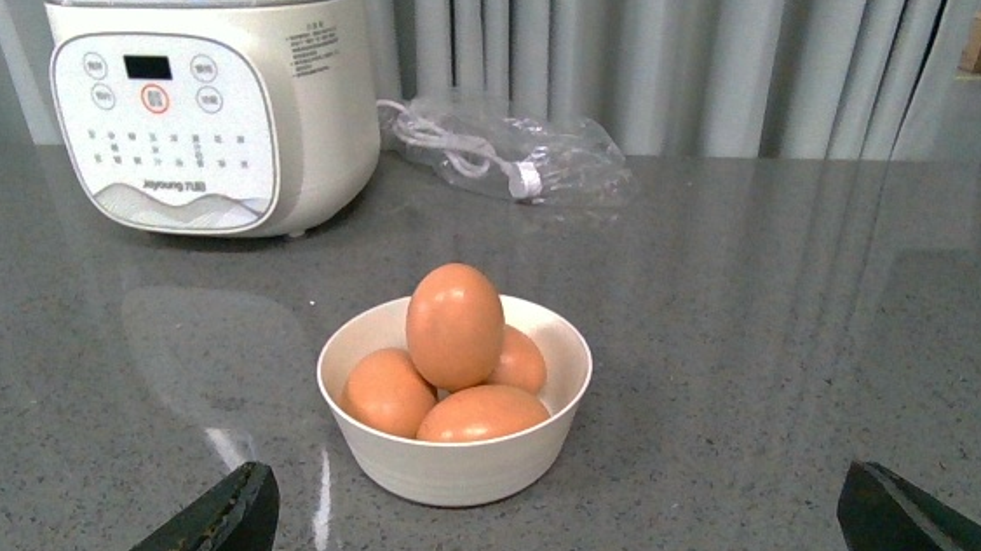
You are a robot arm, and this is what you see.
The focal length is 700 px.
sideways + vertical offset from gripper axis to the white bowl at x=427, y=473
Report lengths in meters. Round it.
The in-plane displacement from the gripper axis to the white bowl at x=427, y=473 amounts to 0.03 m to the left and 0.12 m down.

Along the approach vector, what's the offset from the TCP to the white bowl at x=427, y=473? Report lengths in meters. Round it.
For the fingertips to be even with the white bowl at x=427, y=473, the arm must advance 0.13 m.

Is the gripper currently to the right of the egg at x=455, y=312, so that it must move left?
yes

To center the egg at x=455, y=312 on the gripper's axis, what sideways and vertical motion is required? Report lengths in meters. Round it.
The sideways and vertical offset from the gripper's axis to the egg at x=455, y=312 is 0.02 m to the left and 0.07 m down.

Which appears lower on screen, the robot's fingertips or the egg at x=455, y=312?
The robot's fingertips are lower in the camera image.

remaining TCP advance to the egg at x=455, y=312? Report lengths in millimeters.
The egg at x=455, y=312 lies ahead of the gripper tips, along the gripper axis, by 171 mm.

